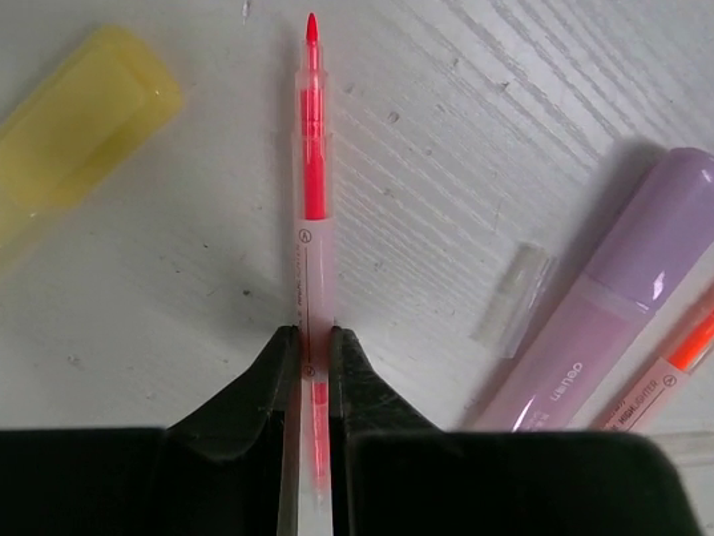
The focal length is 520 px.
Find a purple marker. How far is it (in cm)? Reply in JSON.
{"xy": [689, 196], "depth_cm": 12.8}
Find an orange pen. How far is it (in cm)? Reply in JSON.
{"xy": [648, 395], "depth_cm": 16.6}
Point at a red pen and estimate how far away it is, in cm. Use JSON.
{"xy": [314, 225], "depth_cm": 13.6}
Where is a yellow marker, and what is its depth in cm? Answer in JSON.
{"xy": [113, 92], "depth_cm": 11.4}
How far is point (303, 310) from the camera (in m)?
0.146
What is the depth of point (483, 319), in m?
0.156
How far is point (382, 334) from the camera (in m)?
0.156
